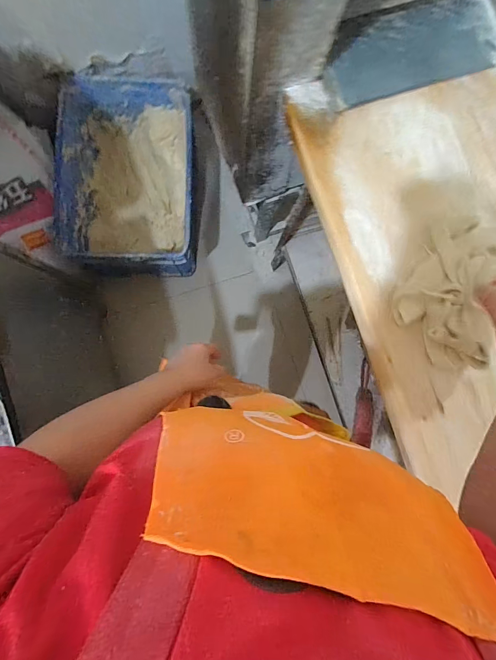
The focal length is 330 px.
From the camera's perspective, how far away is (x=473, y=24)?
56.8cm

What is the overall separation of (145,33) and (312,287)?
918mm

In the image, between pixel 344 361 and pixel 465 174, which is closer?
pixel 465 174

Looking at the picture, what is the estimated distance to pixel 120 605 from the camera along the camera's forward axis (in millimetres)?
148

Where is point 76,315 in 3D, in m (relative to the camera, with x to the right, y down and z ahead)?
(-0.518, -0.042, 1.005)

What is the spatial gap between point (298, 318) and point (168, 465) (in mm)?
1145

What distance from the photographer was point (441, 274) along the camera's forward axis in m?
0.54

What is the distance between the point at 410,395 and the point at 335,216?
32.8cm

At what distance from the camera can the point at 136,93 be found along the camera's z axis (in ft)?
3.70

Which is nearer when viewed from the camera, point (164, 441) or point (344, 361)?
point (164, 441)

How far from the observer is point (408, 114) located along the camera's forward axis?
0.58m

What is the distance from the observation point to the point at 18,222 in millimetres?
1075

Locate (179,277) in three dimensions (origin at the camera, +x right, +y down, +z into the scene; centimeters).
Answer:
(-26.7, -20.8, 130.4)

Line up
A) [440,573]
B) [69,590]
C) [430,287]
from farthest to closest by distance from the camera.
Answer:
1. [430,287]
2. [440,573]
3. [69,590]

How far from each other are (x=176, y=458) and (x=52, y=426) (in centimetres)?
20.6

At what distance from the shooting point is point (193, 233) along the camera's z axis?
1.32 metres

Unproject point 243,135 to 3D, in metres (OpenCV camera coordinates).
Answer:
(-0.008, -0.377, 0.644)

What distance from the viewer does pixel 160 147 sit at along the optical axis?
1225mm

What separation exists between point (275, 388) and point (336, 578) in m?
1.12

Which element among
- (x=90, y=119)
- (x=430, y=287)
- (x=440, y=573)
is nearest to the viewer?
(x=440, y=573)

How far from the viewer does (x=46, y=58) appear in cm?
98.6

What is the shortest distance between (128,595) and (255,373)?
116.5 centimetres

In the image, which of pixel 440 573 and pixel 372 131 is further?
pixel 372 131
